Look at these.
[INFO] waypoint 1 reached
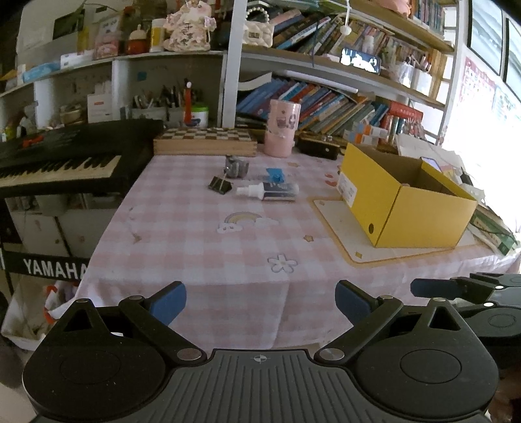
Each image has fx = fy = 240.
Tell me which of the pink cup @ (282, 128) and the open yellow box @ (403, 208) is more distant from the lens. the pink cup
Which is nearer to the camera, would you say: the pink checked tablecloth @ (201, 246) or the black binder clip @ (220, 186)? the pink checked tablecloth
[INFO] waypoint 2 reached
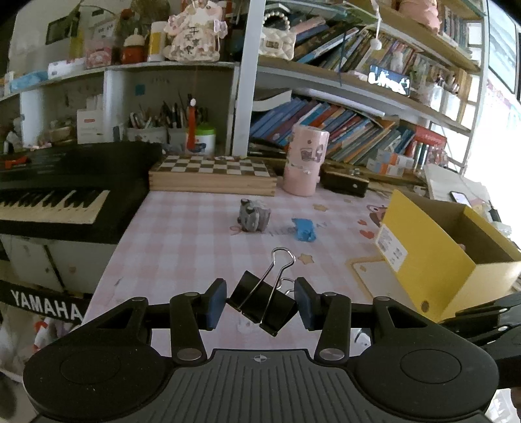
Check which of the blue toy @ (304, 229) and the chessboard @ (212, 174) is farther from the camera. the chessboard
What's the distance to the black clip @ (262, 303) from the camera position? 0.139m
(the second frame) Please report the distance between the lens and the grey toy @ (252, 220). 0.398m
